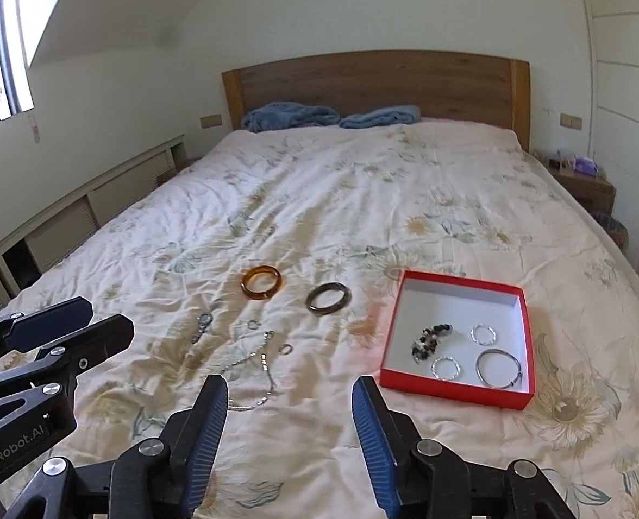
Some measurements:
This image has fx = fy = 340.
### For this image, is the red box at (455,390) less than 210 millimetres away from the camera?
No

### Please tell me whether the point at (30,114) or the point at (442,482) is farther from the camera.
The point at (30,114)

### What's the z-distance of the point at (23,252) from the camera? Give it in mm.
1117 millimetres

